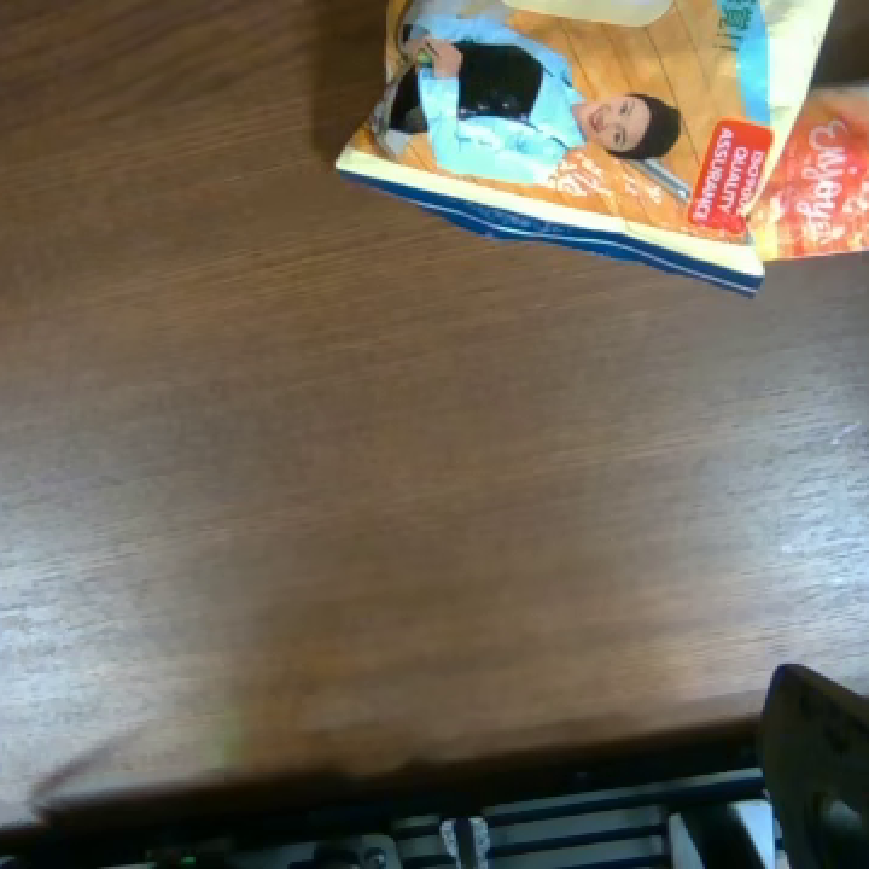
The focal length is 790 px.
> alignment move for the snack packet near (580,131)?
Lining up the fingers on the snack packet near (580,131) means moving them 5.6 cm right and 5.3 cm up.
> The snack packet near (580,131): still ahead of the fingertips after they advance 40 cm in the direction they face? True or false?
False.
